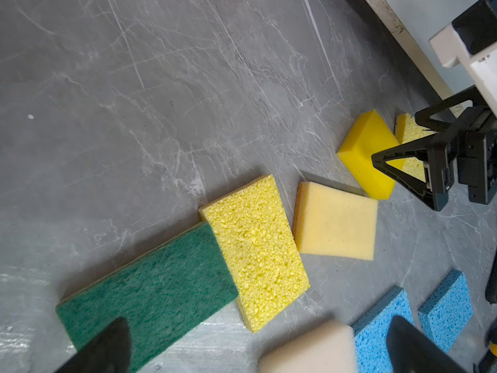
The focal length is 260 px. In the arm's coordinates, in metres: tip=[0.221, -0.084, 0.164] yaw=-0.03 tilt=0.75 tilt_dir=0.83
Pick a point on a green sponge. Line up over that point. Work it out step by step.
Green sponge: at (145, 289)
Spot straight below the gripper: (175, 262)
Error right in the image ≈ -0.022 m
Error up in the image ≈ -0.017 m
Image right, in the arm's axes = (cos(yaw), sin(yaw)) = (cos(-0.03), sin(-0.03)) = (1.000, -0.030)
Image up, in the arm's axes = (-sin(yaw), cos(yaw)) = (0.030, 1.000)
Move = error right × image right + error up × image up = -0.022 × (1.000, -0.030) + (-0.017) × (0.030, 1.000) = (-0.023, -0.016) m
Target = tip + move = (0.221, -0.084) + (-0.023, -0.016) = (0.198, -0.100) m
Distance to move = √((-0.023)² + (-0.016)²) = 0.028 m
Already lined up (within 0.02 m)? 0.028 ≥ 0.02, so no
